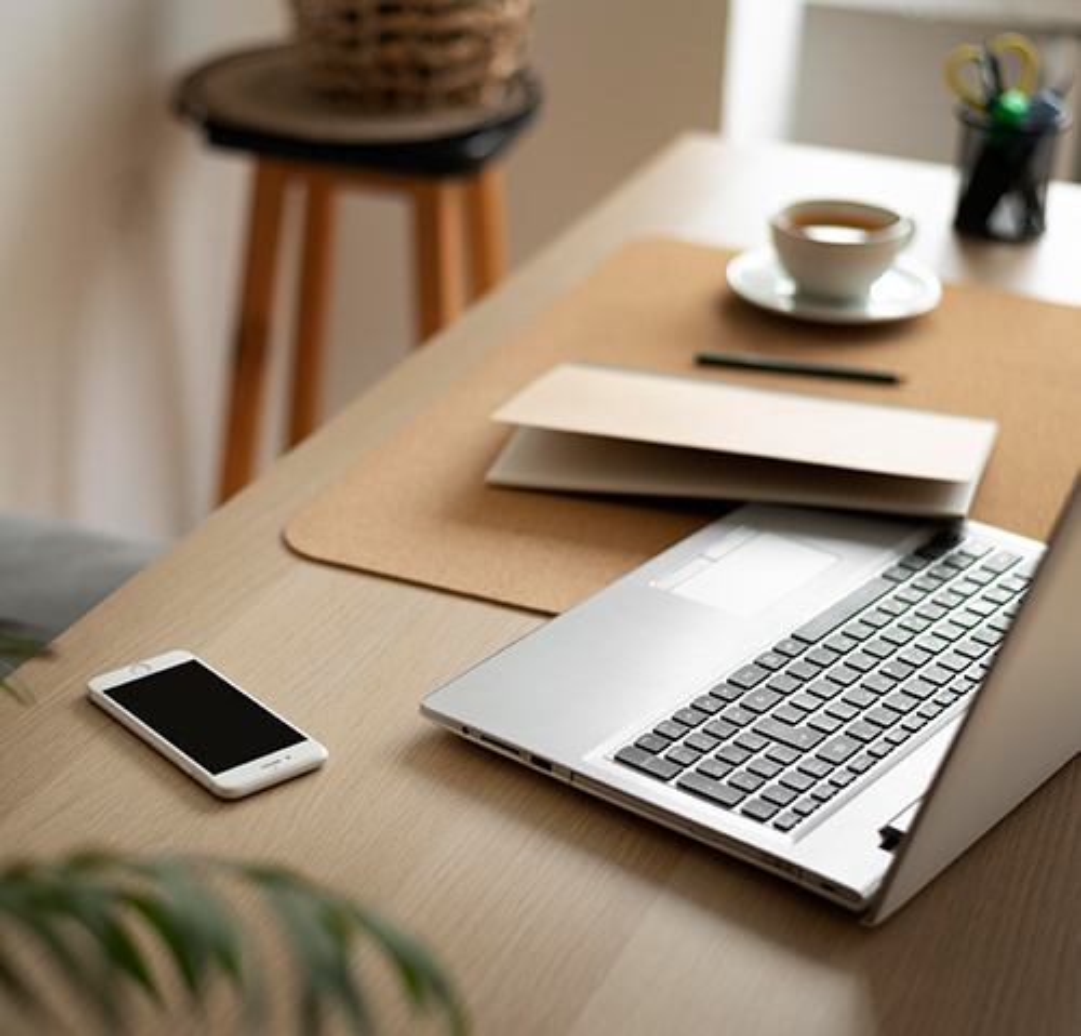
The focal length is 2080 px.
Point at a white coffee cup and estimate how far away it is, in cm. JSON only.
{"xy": [837, 245], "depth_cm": 156.9}
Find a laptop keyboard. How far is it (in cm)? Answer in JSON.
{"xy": [844, 686], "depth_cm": 113.9}
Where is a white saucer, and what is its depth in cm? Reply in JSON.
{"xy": [870, 310], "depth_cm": 157.6}
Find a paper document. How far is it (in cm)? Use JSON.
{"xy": [738, 446], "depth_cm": 131.1}
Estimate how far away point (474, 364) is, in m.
1.515
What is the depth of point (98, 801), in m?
1.081
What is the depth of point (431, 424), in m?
1.424
